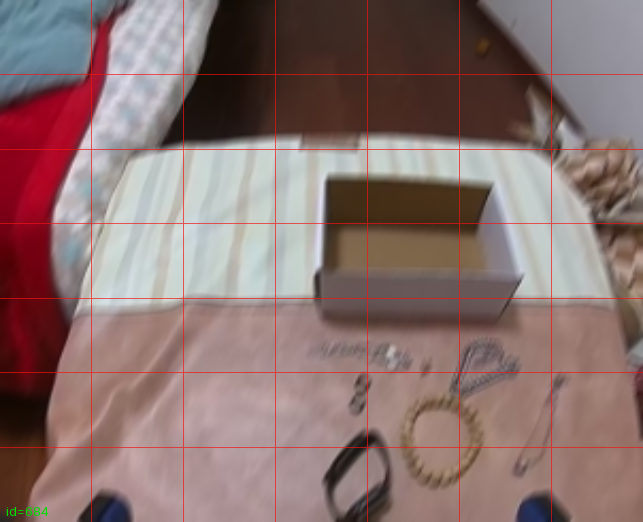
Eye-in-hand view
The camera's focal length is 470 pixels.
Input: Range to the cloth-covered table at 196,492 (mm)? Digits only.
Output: 331
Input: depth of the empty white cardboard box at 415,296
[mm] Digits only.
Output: 402
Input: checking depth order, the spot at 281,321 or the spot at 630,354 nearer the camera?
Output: spot at 281,321
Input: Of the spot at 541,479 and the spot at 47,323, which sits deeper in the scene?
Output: spot at 47,323
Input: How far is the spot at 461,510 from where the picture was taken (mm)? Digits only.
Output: 319
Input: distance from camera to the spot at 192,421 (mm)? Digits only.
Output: 369
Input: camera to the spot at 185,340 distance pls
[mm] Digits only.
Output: 417
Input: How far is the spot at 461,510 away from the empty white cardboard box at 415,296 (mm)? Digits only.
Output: 187
